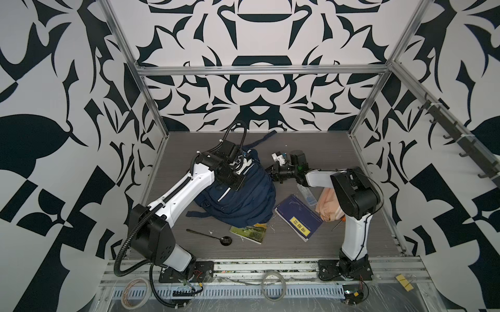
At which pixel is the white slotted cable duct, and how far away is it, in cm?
(304, 291), 71.7 cm
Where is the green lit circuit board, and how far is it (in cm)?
(354, 294), 71.4 cm
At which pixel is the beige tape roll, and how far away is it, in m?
(126, 291), 0.704 m
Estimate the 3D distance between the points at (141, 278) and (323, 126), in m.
1.196
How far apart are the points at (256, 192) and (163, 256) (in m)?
0.419
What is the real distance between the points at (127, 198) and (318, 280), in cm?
87.8
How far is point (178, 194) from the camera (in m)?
0.478
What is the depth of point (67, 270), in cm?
59.8
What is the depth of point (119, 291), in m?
0.717
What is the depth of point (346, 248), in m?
0.659
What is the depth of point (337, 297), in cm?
70.6
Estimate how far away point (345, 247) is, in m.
0.655
